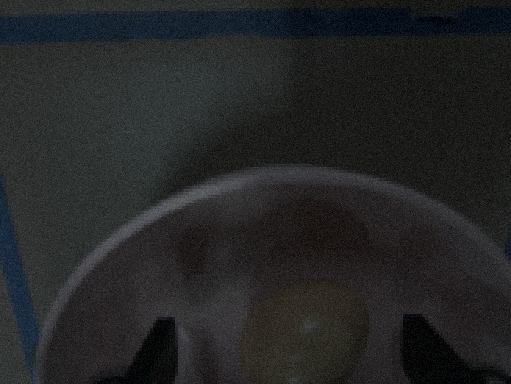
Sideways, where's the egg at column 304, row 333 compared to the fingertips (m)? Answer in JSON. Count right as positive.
{"right_m": 0.006}
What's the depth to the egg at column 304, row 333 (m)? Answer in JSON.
{"result_m": 0.146}
